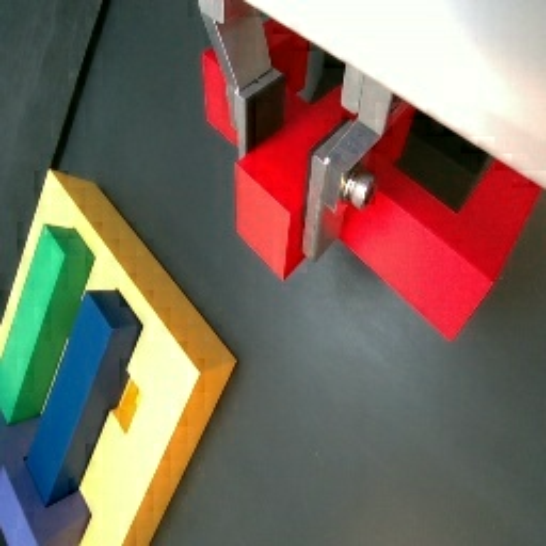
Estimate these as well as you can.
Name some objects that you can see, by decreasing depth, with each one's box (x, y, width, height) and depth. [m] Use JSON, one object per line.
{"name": "green block", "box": [0, 226, 94, 198], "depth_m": 0.273}
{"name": "blue block", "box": [26, 292, 115, 213], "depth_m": 0.248}
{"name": "yellow board", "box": [0, 171, 235, 375], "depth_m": 0.245}

